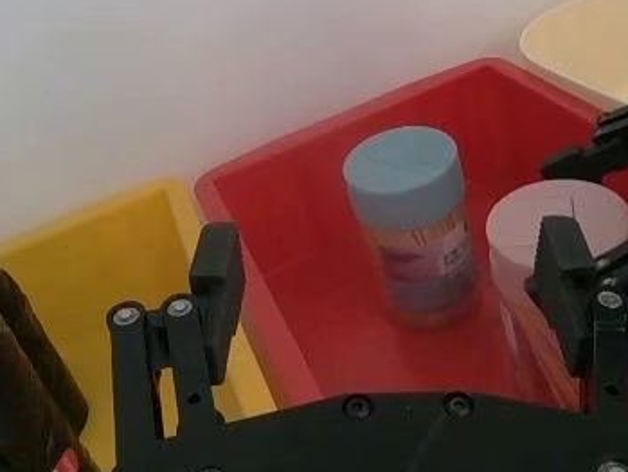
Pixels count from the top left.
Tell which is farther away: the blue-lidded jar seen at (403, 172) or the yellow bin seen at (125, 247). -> the yellow bin
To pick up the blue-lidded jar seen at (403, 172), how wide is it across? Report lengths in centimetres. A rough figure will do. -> 4 centimetres
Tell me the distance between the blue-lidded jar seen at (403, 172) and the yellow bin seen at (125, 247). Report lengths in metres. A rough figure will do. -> 0.16 metres
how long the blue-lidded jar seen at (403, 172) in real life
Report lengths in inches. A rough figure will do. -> 4 inches
